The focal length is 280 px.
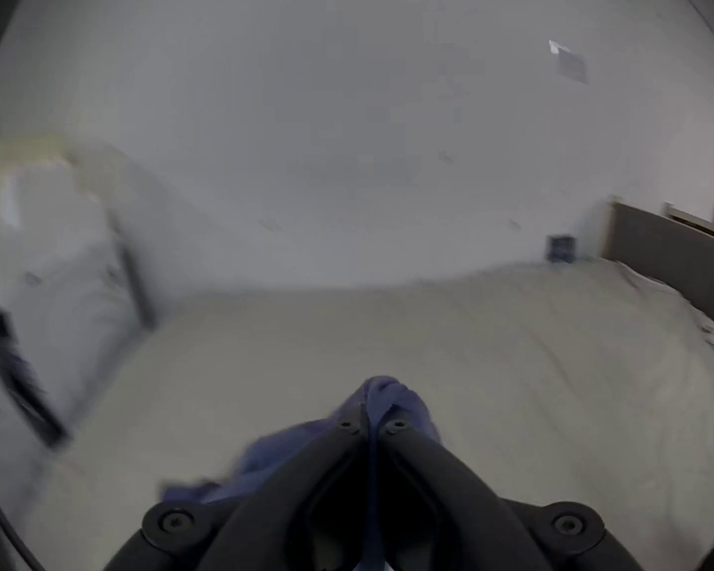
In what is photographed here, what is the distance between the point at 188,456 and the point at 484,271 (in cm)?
111.1

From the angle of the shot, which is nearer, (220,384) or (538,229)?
(220,384)

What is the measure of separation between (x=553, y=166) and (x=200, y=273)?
1.556 metres

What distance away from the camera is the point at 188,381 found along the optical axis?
0.571m

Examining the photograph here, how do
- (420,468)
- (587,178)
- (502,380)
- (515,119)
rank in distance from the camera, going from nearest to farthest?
(420,468) → (502,380) → (515,119) → (587,178)

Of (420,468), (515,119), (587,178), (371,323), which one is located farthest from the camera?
(587,178)

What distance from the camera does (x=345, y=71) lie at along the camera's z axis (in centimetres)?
77.9

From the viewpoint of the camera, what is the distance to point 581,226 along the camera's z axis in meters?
1.103

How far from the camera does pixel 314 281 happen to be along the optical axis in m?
1.080

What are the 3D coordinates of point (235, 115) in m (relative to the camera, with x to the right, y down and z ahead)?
(-0.424, -0.578, 0.802)

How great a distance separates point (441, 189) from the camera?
0.984 metres

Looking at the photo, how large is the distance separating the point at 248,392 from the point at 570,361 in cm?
74.4

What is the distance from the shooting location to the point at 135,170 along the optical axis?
2.688 ft

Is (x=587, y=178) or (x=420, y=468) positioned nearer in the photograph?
(x=420, y=468)

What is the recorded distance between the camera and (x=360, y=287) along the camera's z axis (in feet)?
3.344

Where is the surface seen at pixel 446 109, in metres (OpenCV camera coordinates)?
(0.315, -0.637, 0.861)

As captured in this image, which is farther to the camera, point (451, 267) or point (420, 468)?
point (451, 267)

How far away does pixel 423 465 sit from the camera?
6.7cm

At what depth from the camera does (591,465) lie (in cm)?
30.2

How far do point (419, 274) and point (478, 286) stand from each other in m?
0.256

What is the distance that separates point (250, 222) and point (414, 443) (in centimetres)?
101.2

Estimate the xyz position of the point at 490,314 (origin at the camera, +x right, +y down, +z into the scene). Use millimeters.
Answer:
(390, 86, 765)

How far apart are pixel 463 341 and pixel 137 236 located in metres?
1.237
